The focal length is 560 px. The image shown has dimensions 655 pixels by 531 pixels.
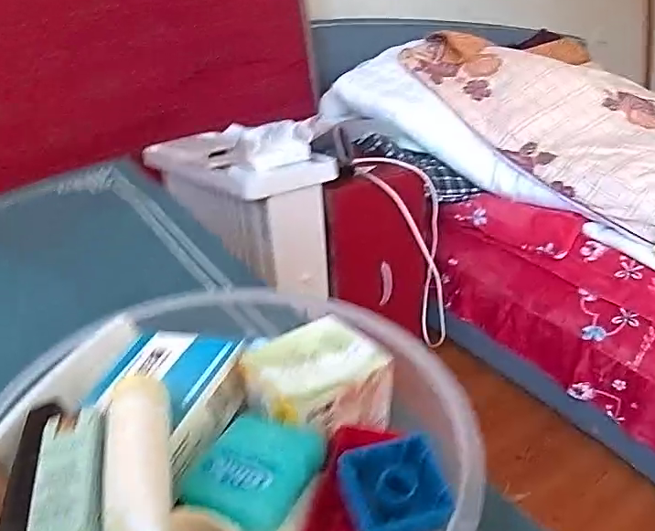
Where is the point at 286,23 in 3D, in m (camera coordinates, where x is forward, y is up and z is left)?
(1.621, 0.758, 0.105)

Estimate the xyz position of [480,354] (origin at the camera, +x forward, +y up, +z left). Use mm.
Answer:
(1435, -220, -406)

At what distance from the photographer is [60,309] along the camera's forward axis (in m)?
0.38

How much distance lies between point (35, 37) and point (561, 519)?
1618 millimetres

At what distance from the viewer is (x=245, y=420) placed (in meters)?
0.21

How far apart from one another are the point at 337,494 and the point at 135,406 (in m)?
0.08

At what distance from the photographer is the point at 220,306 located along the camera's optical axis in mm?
295

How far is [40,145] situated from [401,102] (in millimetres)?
952

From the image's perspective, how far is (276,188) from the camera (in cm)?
102.8

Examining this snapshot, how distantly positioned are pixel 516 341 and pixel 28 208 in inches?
44.25

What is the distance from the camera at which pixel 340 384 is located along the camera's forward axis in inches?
8.41

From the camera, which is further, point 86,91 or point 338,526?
point 86,91

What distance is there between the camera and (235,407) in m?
0.22

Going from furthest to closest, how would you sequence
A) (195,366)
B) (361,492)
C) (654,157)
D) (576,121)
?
(576,121) > (654,157) > (195,366) > (361,492)

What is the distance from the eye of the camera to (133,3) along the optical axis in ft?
4.33

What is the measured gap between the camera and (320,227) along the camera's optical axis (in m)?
1.12

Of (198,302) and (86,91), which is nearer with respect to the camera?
(198,302)

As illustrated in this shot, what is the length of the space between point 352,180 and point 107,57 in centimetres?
72.3

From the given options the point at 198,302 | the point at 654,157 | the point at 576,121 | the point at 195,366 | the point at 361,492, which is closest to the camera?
the point at 361,492

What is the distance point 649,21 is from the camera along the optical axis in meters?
3.19

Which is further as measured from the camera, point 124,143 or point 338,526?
point 124,143

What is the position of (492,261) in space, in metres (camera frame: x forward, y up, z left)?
(1.365, 0.022, -0.410)

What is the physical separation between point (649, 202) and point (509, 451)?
65.1cm
